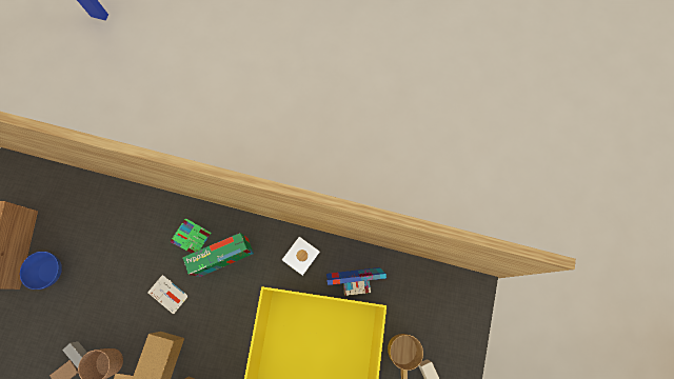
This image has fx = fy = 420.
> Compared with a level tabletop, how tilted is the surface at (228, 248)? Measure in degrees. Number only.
0
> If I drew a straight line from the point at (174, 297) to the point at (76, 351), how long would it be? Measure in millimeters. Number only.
238
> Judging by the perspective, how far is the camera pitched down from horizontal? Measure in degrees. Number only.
75
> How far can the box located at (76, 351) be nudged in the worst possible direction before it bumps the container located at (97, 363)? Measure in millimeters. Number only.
10
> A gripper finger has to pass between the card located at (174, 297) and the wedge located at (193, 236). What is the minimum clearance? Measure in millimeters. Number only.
82
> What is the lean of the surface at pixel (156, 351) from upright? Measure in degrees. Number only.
90
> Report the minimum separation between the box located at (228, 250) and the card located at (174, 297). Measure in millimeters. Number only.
53
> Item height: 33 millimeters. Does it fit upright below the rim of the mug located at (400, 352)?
Yes.
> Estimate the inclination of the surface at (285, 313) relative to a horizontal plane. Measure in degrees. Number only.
0
